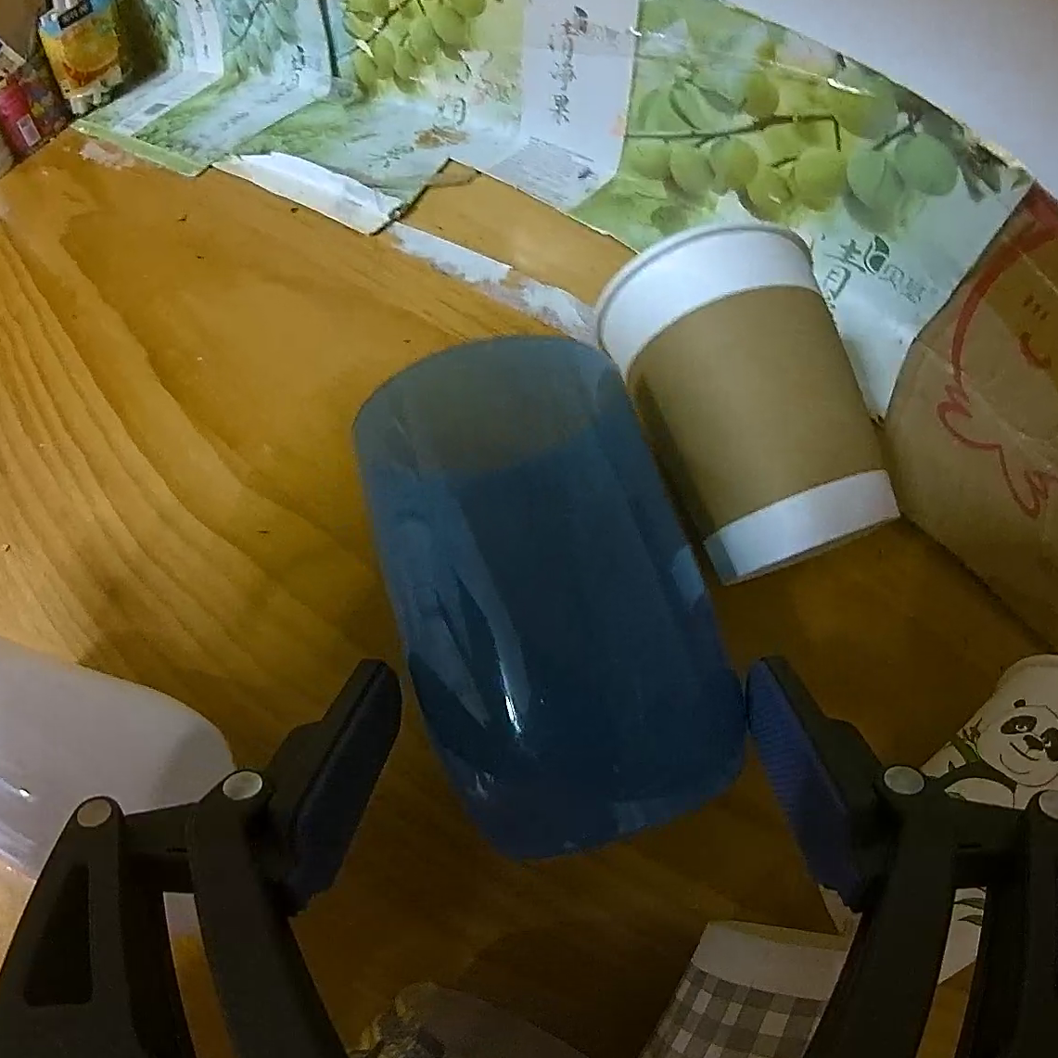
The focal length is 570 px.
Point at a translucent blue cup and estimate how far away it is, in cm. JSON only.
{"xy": [549, 603], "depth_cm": 10.1}
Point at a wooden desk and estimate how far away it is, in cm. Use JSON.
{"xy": [104, 380], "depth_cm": 17.5}
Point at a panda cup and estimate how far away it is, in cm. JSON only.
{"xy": [1040, 751], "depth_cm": 9.6}
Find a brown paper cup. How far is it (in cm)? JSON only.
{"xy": [753, 399], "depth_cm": 12.7}
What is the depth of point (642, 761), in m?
0.096
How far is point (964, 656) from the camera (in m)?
0.163
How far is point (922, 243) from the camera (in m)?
0.172
